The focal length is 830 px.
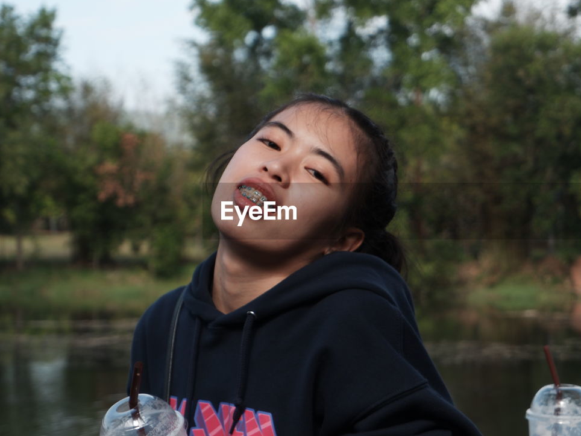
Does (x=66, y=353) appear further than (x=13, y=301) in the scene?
No

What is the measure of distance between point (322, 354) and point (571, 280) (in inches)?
719

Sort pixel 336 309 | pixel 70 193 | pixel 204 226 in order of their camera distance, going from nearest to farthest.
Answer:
pixel 336 309
pixel 204 226
pixel 70 193

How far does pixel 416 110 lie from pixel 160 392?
17867mm

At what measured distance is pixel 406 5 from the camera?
61.1 ft

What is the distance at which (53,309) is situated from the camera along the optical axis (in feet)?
55.8

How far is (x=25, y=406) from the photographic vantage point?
25.6ft

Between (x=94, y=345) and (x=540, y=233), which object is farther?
(x=540, y=233)

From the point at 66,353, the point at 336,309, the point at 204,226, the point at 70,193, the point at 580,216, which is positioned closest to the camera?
the point at 336,309

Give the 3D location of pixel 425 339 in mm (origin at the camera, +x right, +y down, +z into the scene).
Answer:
(1864, 1678, 11357)

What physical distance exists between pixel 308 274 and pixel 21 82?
22955mm

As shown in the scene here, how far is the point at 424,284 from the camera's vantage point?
54.7 ft

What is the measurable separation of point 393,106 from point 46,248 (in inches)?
448

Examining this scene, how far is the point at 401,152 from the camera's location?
70.5 inches

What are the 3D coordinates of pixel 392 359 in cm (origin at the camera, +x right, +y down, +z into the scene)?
(14, 19, 114)

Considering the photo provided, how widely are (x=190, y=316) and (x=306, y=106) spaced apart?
1.35 ft

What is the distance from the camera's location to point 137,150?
21.9 meters

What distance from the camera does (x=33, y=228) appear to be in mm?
22735

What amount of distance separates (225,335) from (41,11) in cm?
2321

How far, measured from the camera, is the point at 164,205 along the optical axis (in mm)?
21604

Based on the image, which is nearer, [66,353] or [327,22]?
[66,353]

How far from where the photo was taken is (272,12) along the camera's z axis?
64.7 feet

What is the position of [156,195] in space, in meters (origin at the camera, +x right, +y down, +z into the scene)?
(-3.50, -0.60, 21.72)
